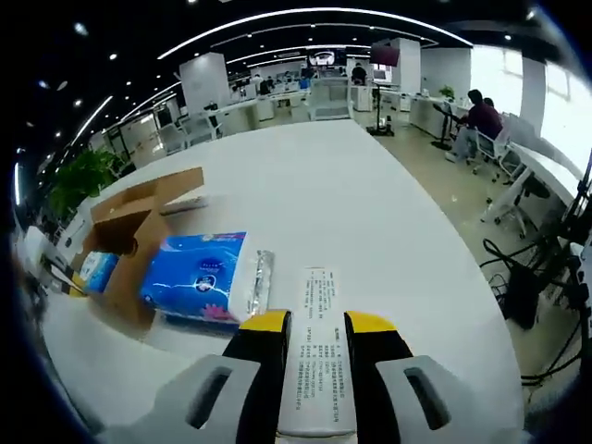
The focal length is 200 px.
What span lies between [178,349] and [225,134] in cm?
308.1

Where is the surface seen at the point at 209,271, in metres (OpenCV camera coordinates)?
(-0.096, 0.044, 0.165)

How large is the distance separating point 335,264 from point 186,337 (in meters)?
0.218

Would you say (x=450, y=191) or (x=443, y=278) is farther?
(x=450, y=191)

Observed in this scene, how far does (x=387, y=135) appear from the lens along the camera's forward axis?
2905 mm

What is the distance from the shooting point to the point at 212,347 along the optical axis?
171 millimetres

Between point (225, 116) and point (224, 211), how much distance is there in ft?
9.354

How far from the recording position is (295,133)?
70.8 cm

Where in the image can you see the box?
(139, 217)

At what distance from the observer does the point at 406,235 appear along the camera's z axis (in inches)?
10.57

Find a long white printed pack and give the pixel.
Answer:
[313,370]

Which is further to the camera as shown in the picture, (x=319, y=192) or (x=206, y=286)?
(x=319, y=192)

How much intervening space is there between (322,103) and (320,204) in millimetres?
2017

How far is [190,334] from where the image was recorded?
181 mm

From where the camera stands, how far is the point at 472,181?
1757 mm

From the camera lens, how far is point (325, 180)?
404 millimetres

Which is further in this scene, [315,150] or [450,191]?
[450,191]

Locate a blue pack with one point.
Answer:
(97, 268)

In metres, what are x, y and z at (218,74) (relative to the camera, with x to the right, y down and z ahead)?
(-2.278, -3.773, 3.396)

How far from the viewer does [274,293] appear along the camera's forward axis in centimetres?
22.1
